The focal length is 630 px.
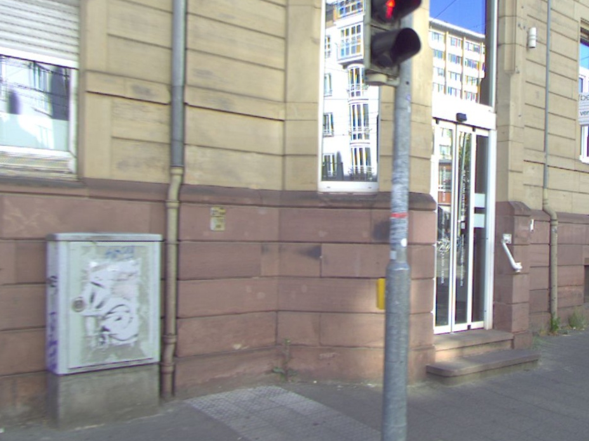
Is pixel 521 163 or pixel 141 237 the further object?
pixel 521 163

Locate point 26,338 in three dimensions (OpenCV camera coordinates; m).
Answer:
(-1.96, 0.83, 4.78)

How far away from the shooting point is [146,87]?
17.7ft

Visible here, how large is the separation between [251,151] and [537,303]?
502 cm

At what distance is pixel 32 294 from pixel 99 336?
60 cm

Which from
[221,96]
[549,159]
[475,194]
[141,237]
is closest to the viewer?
[141,237]

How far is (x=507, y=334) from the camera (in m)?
6.73

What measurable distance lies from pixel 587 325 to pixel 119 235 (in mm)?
7514

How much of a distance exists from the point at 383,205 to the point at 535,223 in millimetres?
3692

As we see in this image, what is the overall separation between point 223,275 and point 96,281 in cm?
125

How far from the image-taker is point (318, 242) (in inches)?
234

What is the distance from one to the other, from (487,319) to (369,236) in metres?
2.09

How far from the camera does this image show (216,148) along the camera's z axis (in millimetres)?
5709

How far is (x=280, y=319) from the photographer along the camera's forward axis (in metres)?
5.96

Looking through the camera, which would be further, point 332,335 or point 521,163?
point 521,163

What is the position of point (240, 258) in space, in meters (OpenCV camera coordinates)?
(-0.48, 0.33, 5.76)

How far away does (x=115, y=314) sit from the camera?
4782mm

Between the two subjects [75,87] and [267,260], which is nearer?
[75,87]

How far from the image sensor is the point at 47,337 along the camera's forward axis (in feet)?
15.7

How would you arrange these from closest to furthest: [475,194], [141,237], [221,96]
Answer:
1. [141,237]
2. [221,96]
3. [475,194]

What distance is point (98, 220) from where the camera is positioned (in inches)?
201

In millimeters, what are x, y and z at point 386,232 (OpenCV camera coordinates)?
(870, 114, 5864)

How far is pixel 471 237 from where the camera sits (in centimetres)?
685
